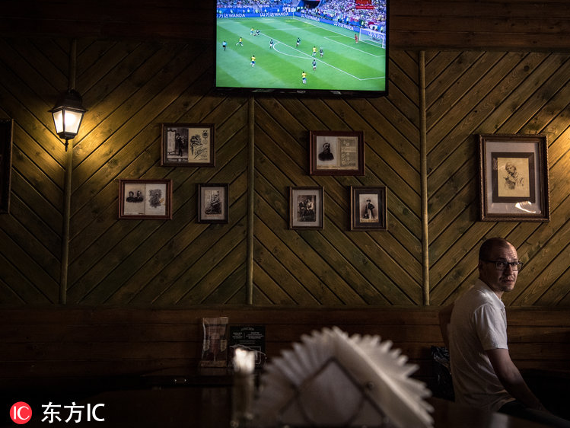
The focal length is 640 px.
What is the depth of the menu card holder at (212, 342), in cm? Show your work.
Endpoints: (215, 317), (213, 367)
True span ≈ 36.1 cm
Span in the image = √((215 - 213)² + (367 - 317)²) = 50 px
Distance from the camera = focal length × true span / span in the image = 640 × 36.1 / 50 = 462.1 cm
